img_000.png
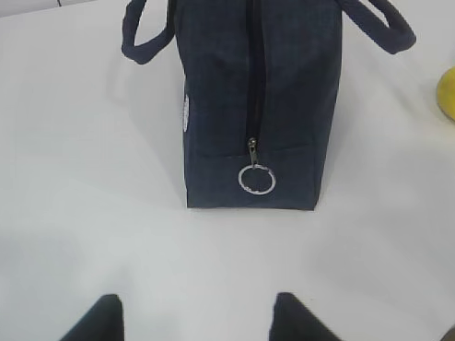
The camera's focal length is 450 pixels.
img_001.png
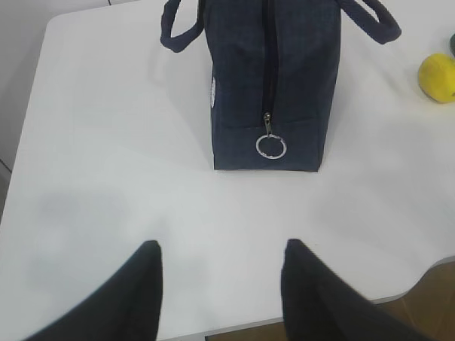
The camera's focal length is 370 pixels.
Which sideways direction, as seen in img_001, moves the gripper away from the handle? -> Left.
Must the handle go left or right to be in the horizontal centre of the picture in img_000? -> Left.
